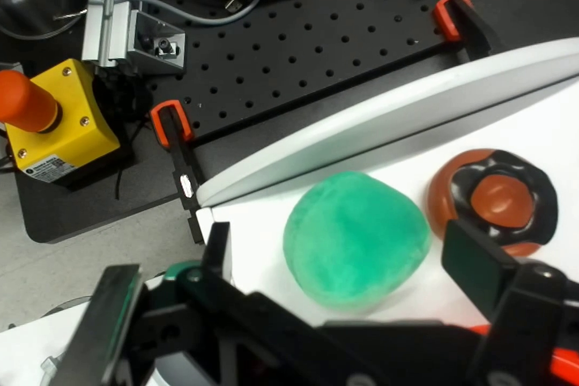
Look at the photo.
Which is closer to where the photo was taken from, the green ball at (354, 242) or the brown toy doughnut at (502, 199)? The green ball
Before I pick it up, is the green ball at (354, 242) wider than 0.11 m? No
